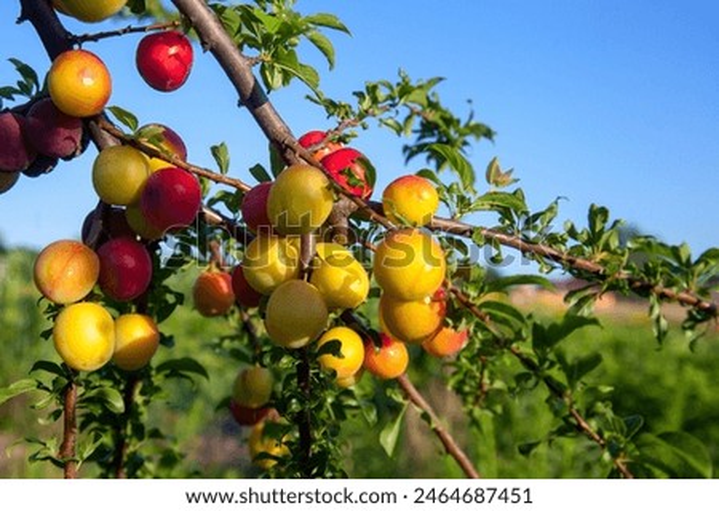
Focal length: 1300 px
Question: What depth does the camera see the reddish-orange plum at (170, 198) at? No need to be exact. Don't use digits.
Answer: fifty-five centimetres

Question: How far does point (251, 398) lie from the point of view of this shot? No need to be exact. Don't use digits.
Answer: sixty-eight centimetres

Question: Please report the distance between the lens and the mirabelle plum at (409, 264). No need to be exact. Don't use digits.
Answer: fifty-four centimetres

